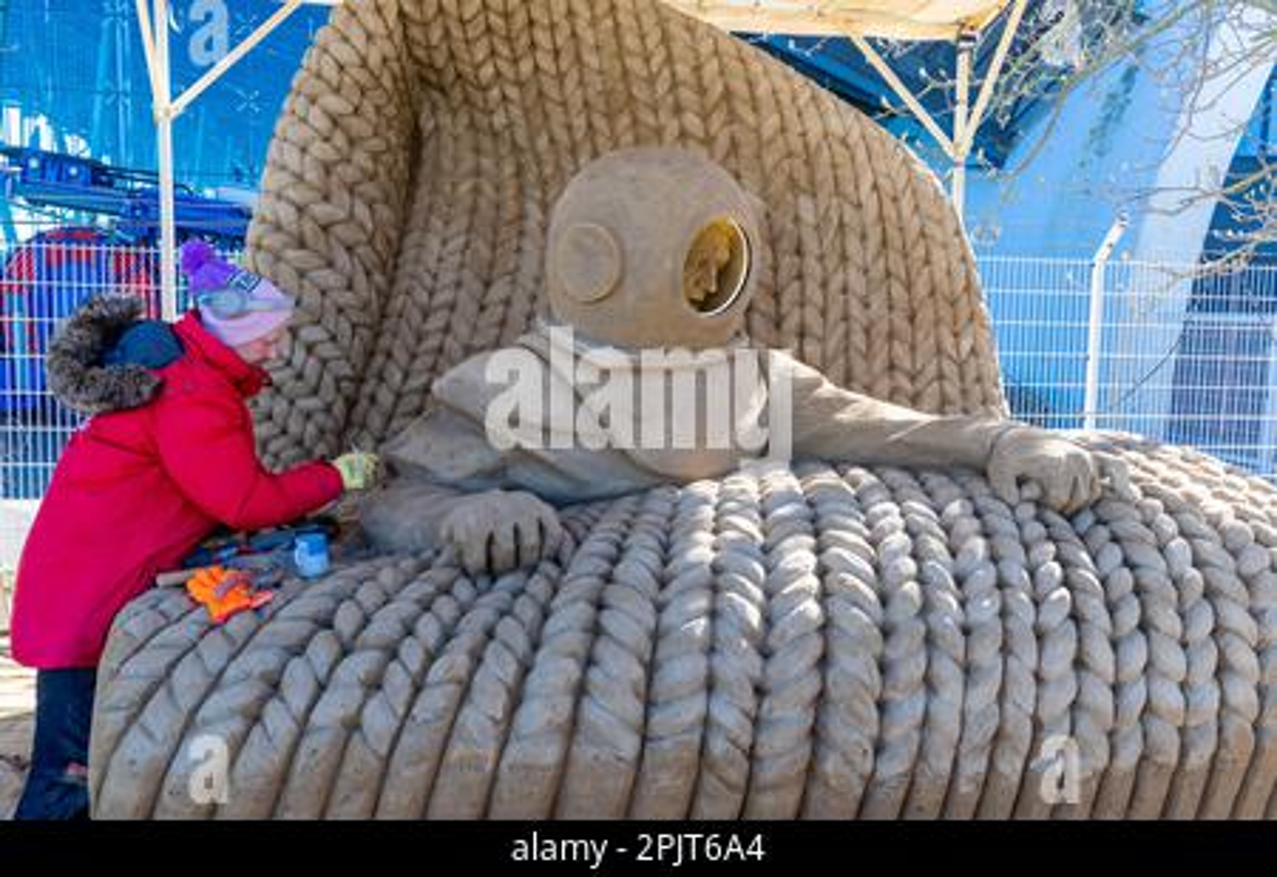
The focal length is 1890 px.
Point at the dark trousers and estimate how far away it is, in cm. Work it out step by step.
Pixel: (61, 747)
Edges: (49, 818), (69, 671)
Size in pixels = sqrt((69 - 49)^2 + (818 - 671)^2) = 148 px
Real size: about 37.0 cm
Distance = focal length * real size / size in pixels = 1890 * 37.0 / 148 = 472.5 cm
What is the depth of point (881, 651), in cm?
399.0
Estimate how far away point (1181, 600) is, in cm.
417.7
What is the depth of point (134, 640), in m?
4.09
